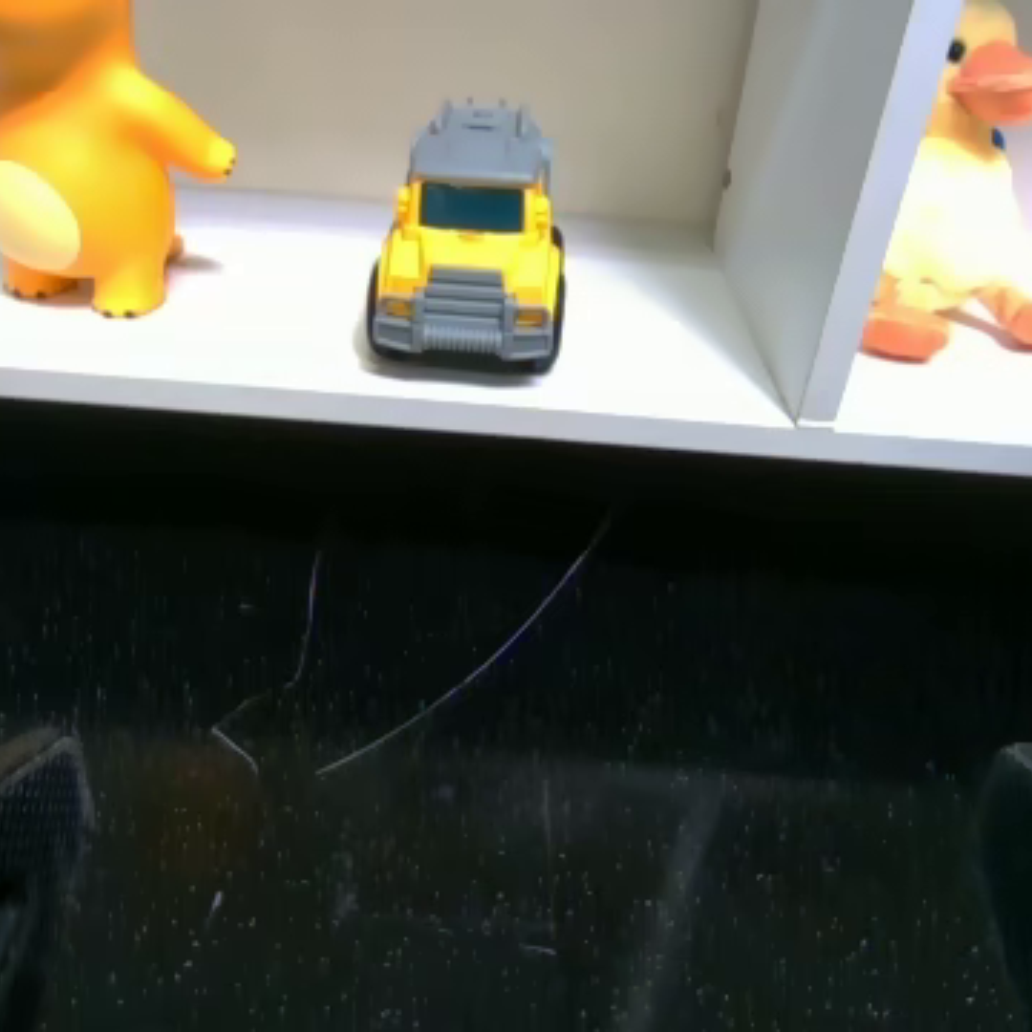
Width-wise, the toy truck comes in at 5.3 centimeters.
